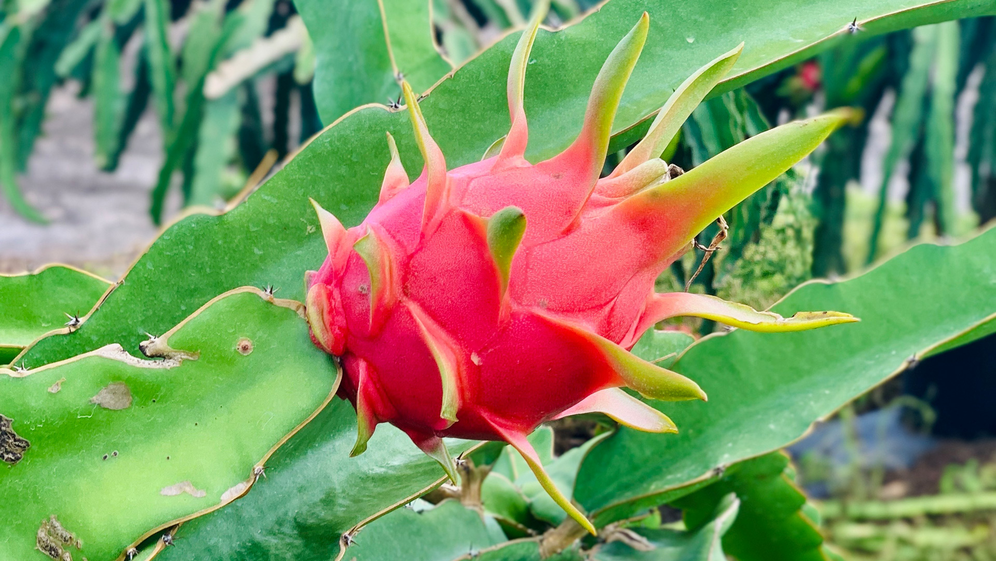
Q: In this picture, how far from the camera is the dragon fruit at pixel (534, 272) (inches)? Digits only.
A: 12.1
